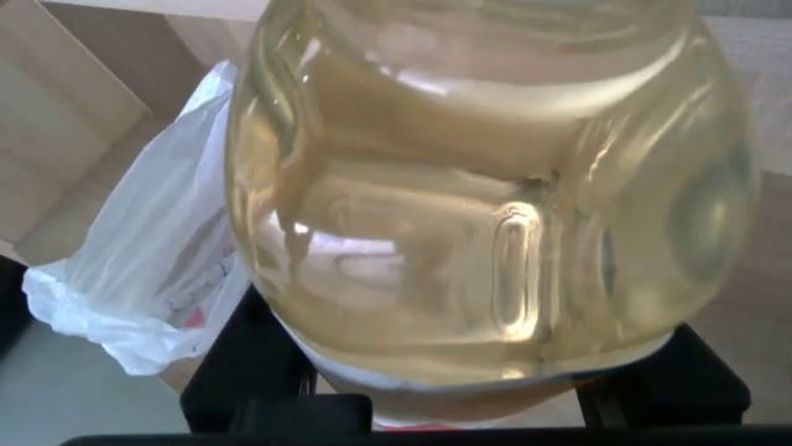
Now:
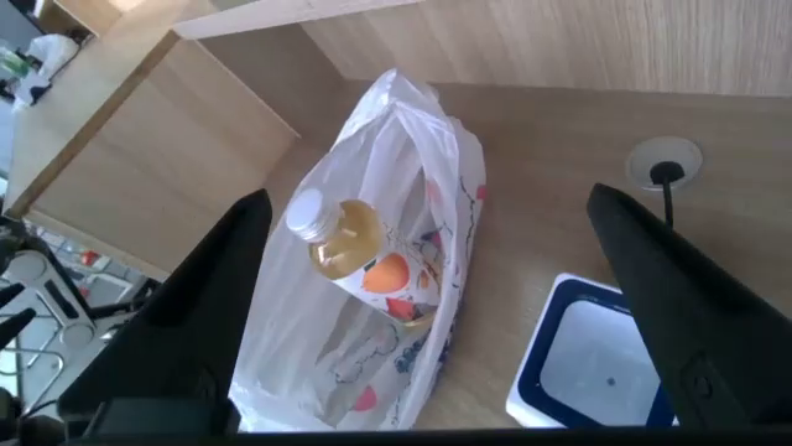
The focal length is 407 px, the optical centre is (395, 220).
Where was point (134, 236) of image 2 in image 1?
out of view
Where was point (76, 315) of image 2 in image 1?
out of view
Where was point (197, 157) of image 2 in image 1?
[31, 117]
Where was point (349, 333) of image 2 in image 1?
[185, 272]
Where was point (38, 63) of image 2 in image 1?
out of view
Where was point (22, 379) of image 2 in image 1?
out of view
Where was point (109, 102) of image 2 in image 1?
out of view
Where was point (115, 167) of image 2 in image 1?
out of view
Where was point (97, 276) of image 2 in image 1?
out of view
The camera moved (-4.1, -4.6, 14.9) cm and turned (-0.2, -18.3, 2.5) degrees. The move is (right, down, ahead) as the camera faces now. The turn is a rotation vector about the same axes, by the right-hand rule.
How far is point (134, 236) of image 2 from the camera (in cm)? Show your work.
Same point in image 1: out of view, so can't triangulate
Depth ~ 61.8 cm
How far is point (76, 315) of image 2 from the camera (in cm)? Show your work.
Same point in image 1: out of view, so can't triangulate
Depth ~ 150.3 cm
